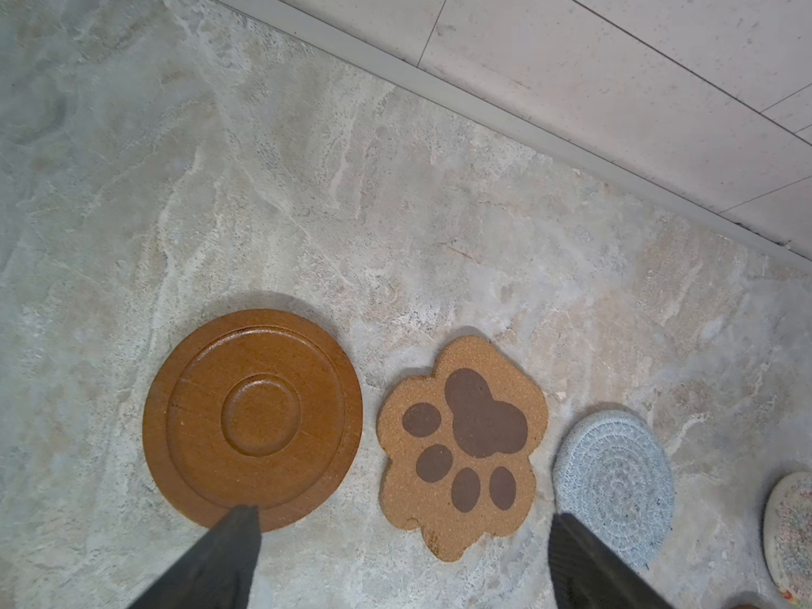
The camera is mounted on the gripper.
- Suppose the left side of the image were blacked out. Would the brown wooden coaster near (254, 407) be hidden?
A. no
B. yes
- B
- Say someone nudges the brown wooden coaster near (254, 407) straight away from the middle of the picture. Would it slide right or left?
A. left
B. right
- A
- Want the patterned round coaster near (613, 484) closer to the image centre? Push it from which side, right or left?
A. left
B. right
- B
